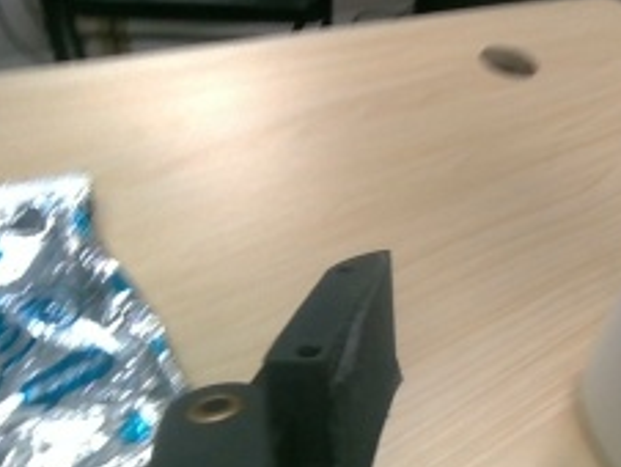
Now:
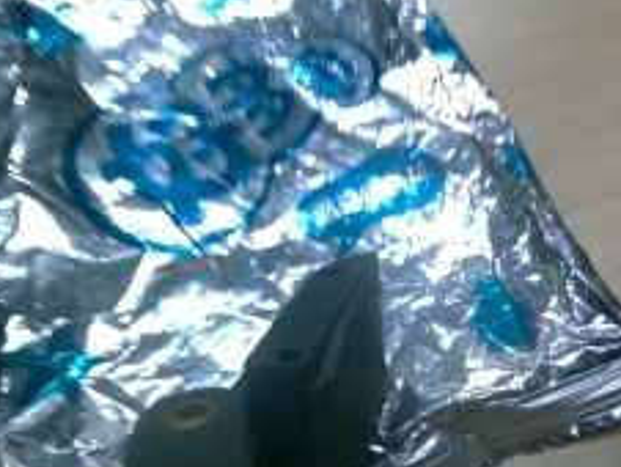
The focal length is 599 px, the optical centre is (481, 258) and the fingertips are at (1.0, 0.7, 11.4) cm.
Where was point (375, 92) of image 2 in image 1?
[76, 319]
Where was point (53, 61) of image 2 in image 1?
out of view
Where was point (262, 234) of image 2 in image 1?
out of view
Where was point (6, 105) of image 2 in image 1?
out of view
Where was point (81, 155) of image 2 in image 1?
out of view
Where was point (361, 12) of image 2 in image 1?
[71, 273]
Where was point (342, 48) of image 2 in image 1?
[56, 296]
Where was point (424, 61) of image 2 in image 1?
[110, 297]
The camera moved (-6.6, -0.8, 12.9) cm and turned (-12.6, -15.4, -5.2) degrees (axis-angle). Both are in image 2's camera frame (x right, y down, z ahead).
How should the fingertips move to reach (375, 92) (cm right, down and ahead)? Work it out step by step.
Same point in image 1: (76, 319)
Lens distortion: small
Without the rotation = (76, 319) rotated by (12.6, 15.4, 5.2) degrees = (279, 161)
Shift in x = 279 − 375 = -96 px
Pixels from centre = 279 − 481 = -202 px
Depth = (focal length × move right − pixels from centre × move ahead) / shift = (599 × (-6.6) − (-202) × 12.9) / (-96) = (-3953.4 − (-2605.8)) / (-96) = -1347.6 / (-96) = 14.0 cm
Right of the camera = (x − centre x) × depth / focal length = (375 − 481) × 14.0 / 599 = -2.5 cm
Down from the camera = (y − centre y) × depth / focal length = (92 − 258) × 14.0 / 599 = -3.9 cm
From the fingertips = (right, down, depth) − fingertips = (-2.5, -3.9, 14.0) − (1.0, 0.7, 11.4) = (-3.5, -4.6, 2.6) cm
Would the fingertips close on that exact spot? no
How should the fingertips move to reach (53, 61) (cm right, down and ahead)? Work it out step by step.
Same point in image 1: out of view, so can't triangulate
Depth ≈ 13.2 cm
Right of the camera ≈ -9.6 cm
Down from the camera ≈ -4.4 cm
From the fingertips = (right, down, depth) − fingertips = (-9.6, -4.4, 13.2) − (1.0, 0.7, 11.4) = (-10.6, -5.1, 1.8) cm
Would the fingertips close on that exact spot? no
